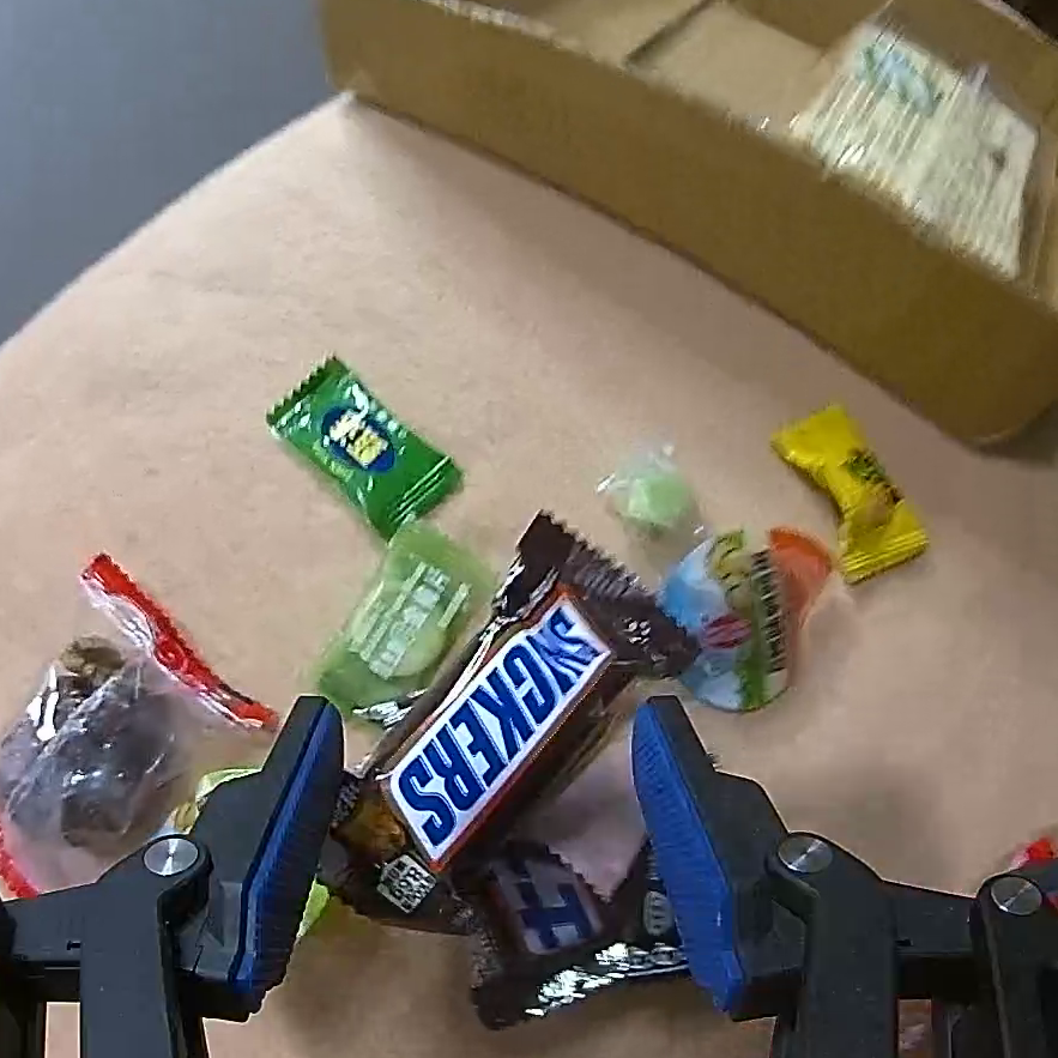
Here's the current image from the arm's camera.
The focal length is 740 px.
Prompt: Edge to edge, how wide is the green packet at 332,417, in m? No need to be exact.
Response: The breadth of the green packet at 332,417 is about 0.02 m.

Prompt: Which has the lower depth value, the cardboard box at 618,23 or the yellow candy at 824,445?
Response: When the cardboard box at 618,23 and the yellow candy at 824,445 are compared by distance to the camera, the closer is the yellow candy.

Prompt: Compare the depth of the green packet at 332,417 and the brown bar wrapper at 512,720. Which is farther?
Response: Of the green packet at 332,417 and the brown bar wrapper at 512,720, the camera is farther from the green packet.

